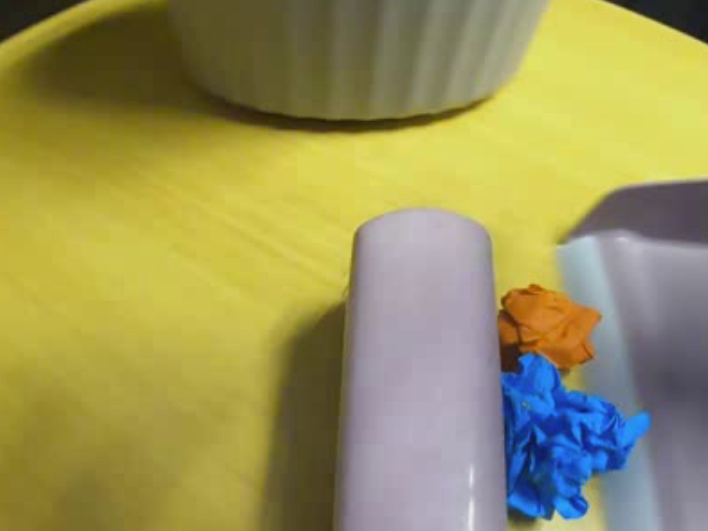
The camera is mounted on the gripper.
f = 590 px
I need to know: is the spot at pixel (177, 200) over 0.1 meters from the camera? Yes
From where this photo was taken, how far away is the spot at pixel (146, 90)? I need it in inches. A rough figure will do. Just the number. 12
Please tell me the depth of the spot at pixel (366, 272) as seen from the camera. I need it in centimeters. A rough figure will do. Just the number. 15
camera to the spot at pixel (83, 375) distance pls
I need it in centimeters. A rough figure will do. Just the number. 19
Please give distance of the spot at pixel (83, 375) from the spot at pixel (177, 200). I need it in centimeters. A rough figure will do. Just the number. 9
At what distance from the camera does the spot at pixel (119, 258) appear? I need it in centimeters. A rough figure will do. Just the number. 22
